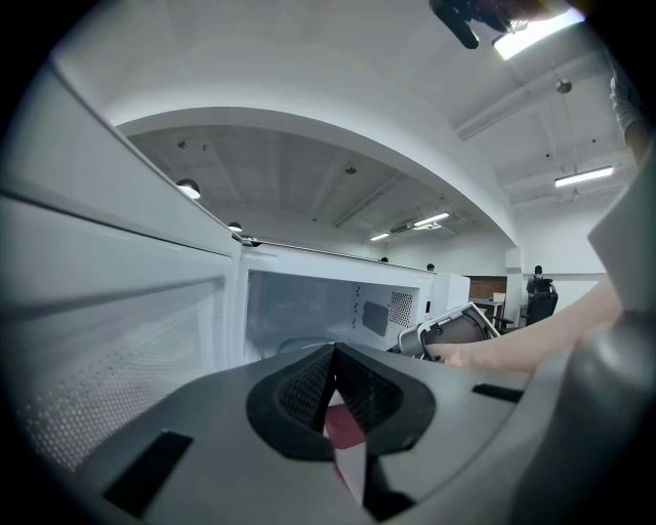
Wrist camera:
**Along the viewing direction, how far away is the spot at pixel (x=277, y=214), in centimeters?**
552.0 cm

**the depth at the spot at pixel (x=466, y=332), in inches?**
5.4 in

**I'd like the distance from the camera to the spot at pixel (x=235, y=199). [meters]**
4.747 m

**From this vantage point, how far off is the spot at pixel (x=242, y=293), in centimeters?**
16.2 cm

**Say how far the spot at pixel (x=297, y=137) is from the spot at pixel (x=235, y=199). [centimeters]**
365.3 cm

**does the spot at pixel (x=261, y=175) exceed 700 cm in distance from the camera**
no

